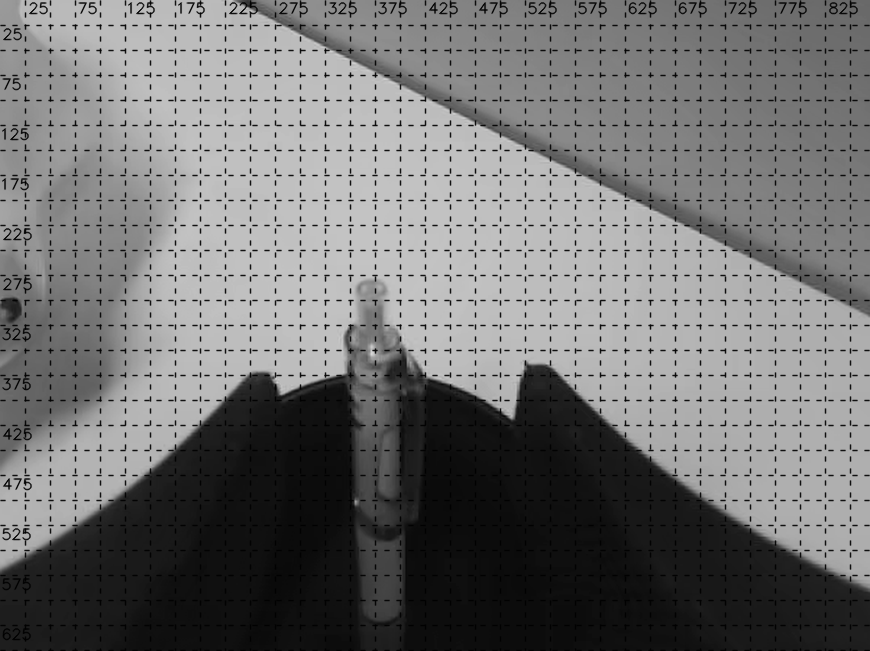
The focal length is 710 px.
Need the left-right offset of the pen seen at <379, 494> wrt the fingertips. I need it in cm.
Left: 0.5 centimeters.

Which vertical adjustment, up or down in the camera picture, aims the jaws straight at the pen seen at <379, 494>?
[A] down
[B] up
[A]

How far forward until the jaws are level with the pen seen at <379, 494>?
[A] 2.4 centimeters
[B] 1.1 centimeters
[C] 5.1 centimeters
[B]

